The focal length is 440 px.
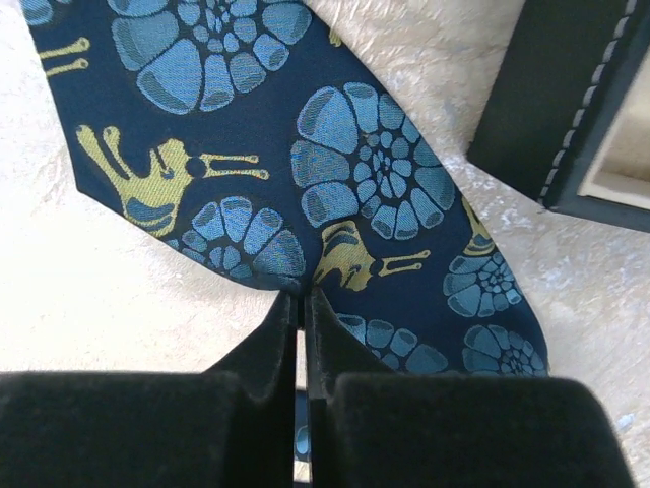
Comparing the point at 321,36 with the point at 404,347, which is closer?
the point at 321,36

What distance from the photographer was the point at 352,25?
0.128 meters

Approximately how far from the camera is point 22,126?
125mm

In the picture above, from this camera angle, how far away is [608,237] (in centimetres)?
17.1

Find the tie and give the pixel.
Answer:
(293, 153)

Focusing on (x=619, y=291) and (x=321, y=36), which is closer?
(x=321, y=36)

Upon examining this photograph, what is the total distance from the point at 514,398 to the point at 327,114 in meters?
0.115

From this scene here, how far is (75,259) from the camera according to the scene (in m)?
0.144

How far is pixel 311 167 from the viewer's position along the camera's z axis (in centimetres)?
14.2

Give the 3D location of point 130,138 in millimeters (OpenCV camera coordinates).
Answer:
(-59, -32, 131)

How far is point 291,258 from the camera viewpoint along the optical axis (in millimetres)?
152

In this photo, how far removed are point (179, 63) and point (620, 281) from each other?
0.596 feet

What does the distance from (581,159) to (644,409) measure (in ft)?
0.584

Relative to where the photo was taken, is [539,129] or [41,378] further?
[539,129]

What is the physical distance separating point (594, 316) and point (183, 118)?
17.8 cm

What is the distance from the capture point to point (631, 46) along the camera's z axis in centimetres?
9.3

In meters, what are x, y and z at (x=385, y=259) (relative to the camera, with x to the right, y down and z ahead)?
(0.021, 0.006, 0.157)

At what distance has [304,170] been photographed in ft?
0.466
